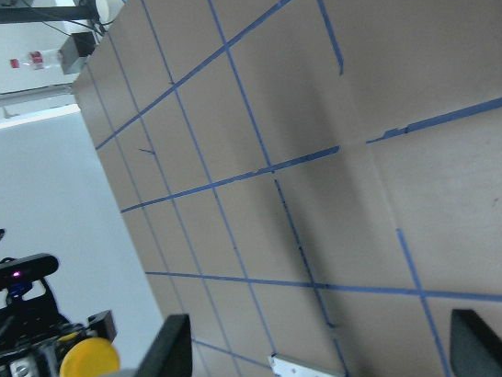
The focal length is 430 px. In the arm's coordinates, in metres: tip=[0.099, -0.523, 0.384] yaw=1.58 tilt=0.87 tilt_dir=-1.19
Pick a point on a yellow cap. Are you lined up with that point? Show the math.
Yellow cap: pixel (83, 361)
Where the gripper would land if lowered vertically: right of the image
Error right in the image ≈ -0.194 m
Error up in the image ≈ -0.133 m
Image right, in the arm's axes = (cos(yaw), sin(yaw)) = (cos(1.58), sin(1.58)) = (-0.009, 1.000)
Image up, in the arm's axes = (-sin(yaw), cos(yaw)) = (-1.000, -0.009)
Move = error right * image right + error up * image up = -0.194 * (-0.009, 1.000) + (-0.133) * (-1.000, -0.009) = (0.135, -0.193) m
Target = tip + move = (0.099, -0.523) + (0.135, -0.193) = (0.234, -0.716) m
Length of the move = sqrt(0.135^2 + (-0.193)^2) = 0.236 m
Lined up (within 0.02 m)? 0.236 >= 0.02, so no
